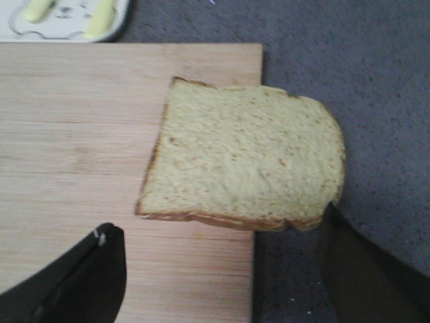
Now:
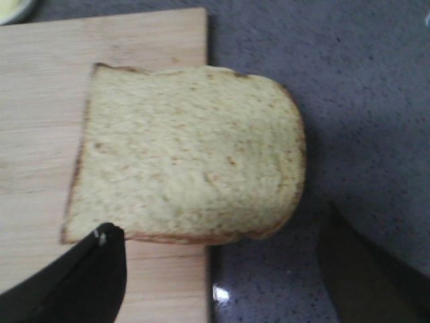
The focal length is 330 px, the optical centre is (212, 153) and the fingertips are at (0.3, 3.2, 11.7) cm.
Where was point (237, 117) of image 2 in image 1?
[288, 127]
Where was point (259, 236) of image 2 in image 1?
[303, 226]
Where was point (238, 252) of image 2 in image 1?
[278, 245]
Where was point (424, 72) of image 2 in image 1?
out of view
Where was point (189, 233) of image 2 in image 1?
[244, 217]
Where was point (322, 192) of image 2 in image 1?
[355, 202]
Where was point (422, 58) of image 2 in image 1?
out of view
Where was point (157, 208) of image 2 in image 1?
[218, 194]
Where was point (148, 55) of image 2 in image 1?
[213, 76]
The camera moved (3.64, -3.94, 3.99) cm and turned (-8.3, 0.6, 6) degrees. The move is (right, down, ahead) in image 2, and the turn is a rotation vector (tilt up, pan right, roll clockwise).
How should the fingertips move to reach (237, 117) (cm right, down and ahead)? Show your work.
In image 1: (288, 127)
Lens distortion: small
Corrected for the turn = (288, 127) rotated by (8.3, -0.6, -6) degrees = (280, 70)
Disparity in y = 70 − 117 = -47 px
Pixels from centre = 70 − 153 = -83 px
Depth = (focal length × move down − pixels from centre × move ahead) / disparity = (330 × (-3.94) − (-83) × 3.99) / (-47) = (-1300.2 − (-331.17)) / (-47) = -969.03 / (-47) = 20.6 cm
Right of the camera = (x − centre x) × depth / focal length = (237 − 212) × 20.6 / 330 = 1.6 cm
Down from the camera = (y − centre y) × depth / focal length = (117 − 153) × 20.6 / 330 = -2.2 cm
Offset = (right, down, depth) − fingertips = (1.6, -2.2, 20.6) − (0.3, 3.2, 11.7) = (1.3, -5.4, 8.9) cm
Between the fingers? no
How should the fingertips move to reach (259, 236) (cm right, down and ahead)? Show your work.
In image 1: (303, 226)
Lens distortion: small
Corrected for the turn = (303, 226) rotated by (8.3, -0.6, -6) degrees = (302, 168)
Disparity in y = 168 − 236 = -68 px
Pixels from centre = 168 − 153 = 15 px
Depth = (focal length × move down − pixels from centre × move ahead) / disparity = (330 × (-3.94) − 15 × 3.99) / (-68) = (-1300.2 − 59.85) / (-68) = -1360.05 / (-68) = 20.0 cm
Right of the camera = (x − centre x) × depth / focal length = (259 − 212) × 20.0 / 330 = 2.8 cm
Down from the camera = (y − centre y) × depth / focal length = (236 − 153) × 20.0 / 330 = 5.0 cm
Offset = (right, down, depth) − fingertips = (2.8, 5.0, 20.0) − (0.3, 3.2, 11.7) = (2.5, 1.8, 8.3) cm
Between the fingers? no
